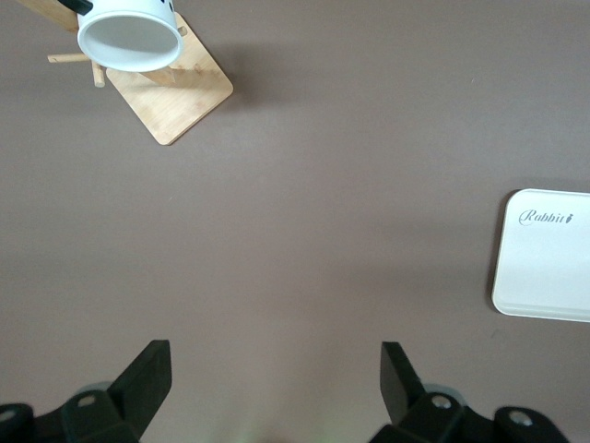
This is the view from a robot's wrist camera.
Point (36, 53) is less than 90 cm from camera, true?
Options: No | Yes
Yes
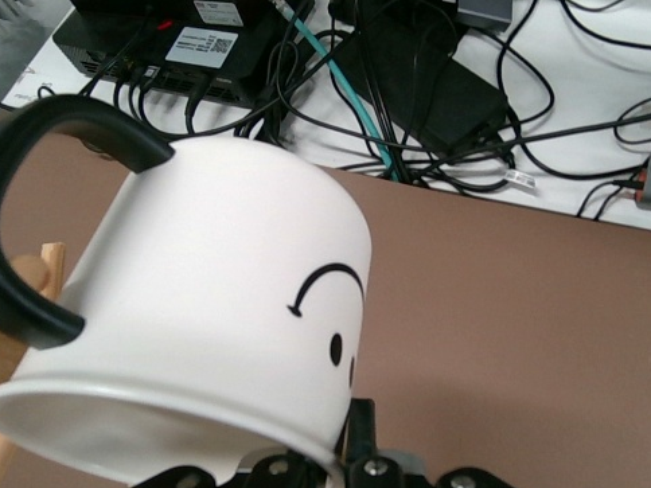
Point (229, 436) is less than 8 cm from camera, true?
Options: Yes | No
No
